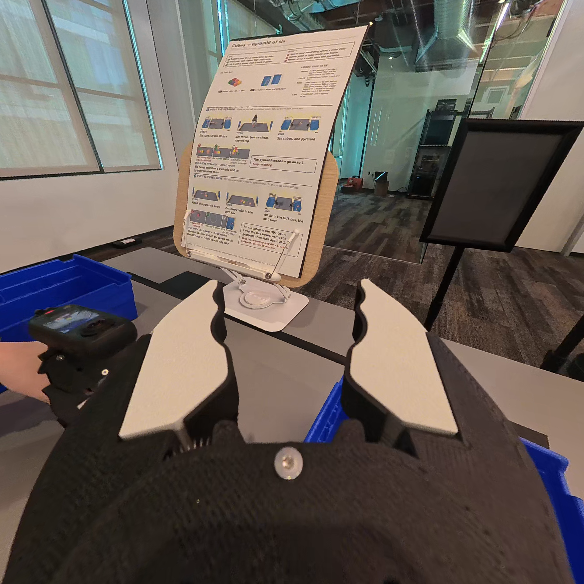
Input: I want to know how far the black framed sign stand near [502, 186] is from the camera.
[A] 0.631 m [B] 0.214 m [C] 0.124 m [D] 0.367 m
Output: [A]
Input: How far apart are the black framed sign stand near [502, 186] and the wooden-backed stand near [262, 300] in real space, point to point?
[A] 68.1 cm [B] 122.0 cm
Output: [A]
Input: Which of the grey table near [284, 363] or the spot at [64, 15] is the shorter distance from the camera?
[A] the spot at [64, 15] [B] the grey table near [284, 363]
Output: [B]
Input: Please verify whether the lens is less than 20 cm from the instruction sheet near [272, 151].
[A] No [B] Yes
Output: [A]
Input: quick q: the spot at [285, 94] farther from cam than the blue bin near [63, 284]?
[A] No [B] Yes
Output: [A]
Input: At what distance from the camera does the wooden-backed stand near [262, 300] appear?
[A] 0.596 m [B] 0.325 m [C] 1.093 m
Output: [A]
